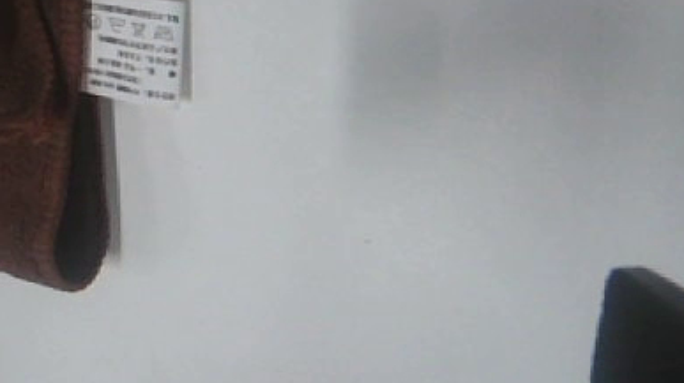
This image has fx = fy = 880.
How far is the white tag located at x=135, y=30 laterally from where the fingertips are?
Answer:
Left 3.1 cm
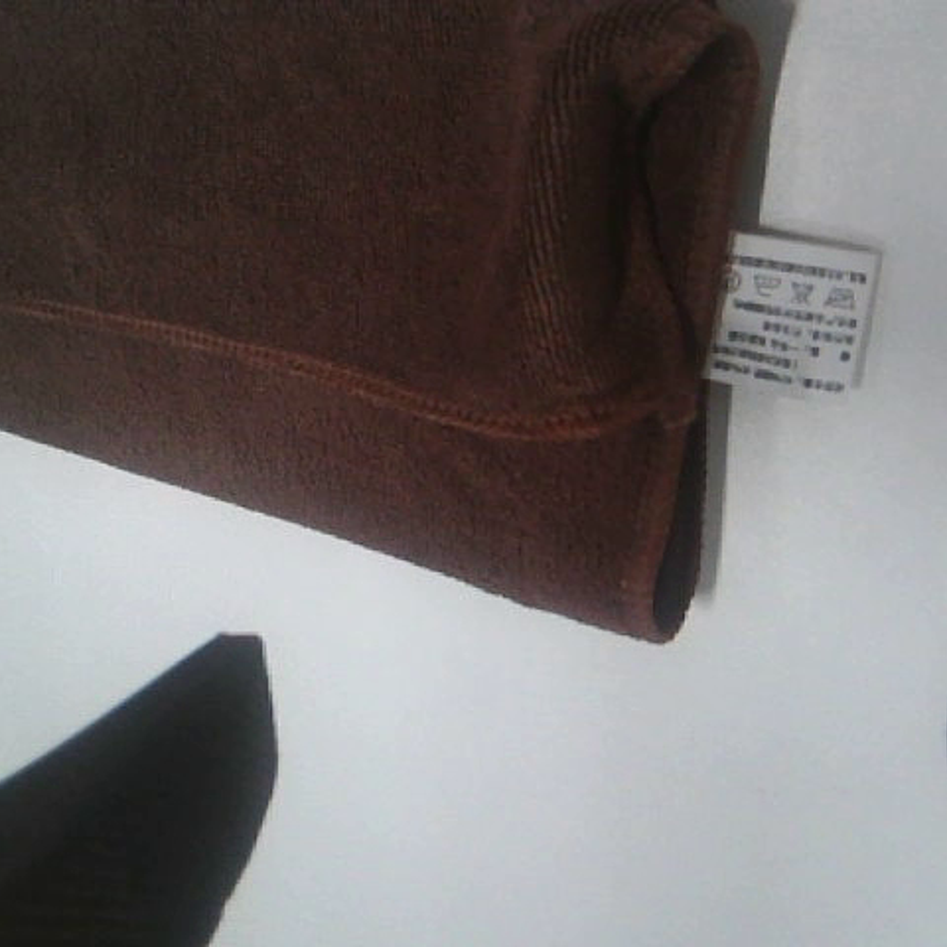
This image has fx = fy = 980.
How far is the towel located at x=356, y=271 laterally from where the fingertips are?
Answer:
Left 4.5 cm
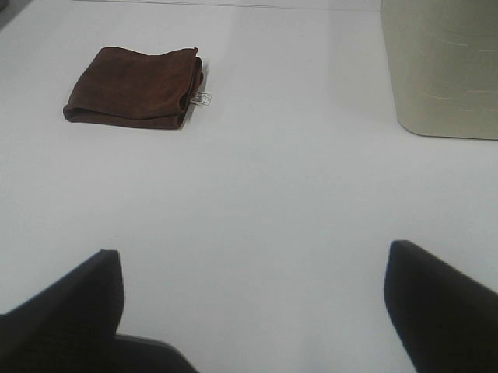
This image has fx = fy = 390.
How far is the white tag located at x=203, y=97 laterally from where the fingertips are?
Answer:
Left 5.4 cm
